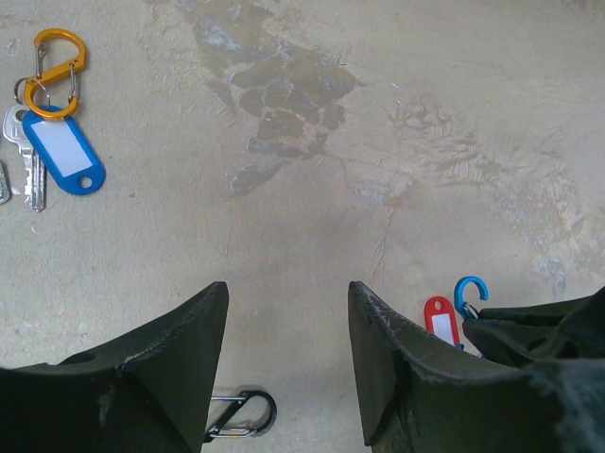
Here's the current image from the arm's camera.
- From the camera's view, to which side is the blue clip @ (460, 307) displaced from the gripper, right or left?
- right
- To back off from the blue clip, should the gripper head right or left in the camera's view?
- left
